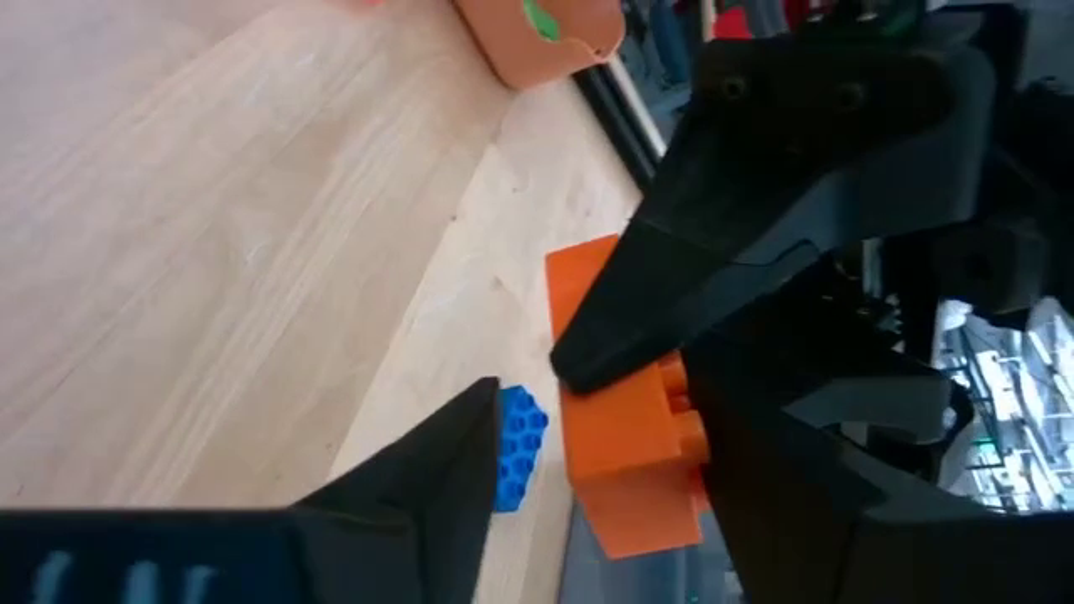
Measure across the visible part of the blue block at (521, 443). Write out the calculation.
Physical size ≈ 6.3 cm
Edge pixels: (518, 508), (525, 391)
Size in pixels = sqrt((525 - 518)^2 + (508 - 391)^2) = 117 px
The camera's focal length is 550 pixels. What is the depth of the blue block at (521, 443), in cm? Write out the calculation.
Distance = focal length * physical size / size in pixels = 550 * 6.3 / 117 = 29.6 cm
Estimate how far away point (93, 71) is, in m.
0.189
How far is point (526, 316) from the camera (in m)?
0.373
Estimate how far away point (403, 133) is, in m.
0.319
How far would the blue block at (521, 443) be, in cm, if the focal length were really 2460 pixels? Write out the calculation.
Distance = focal length * physical size / size in pixels = 2460 * 6.3 / 117 = 132.5 cm
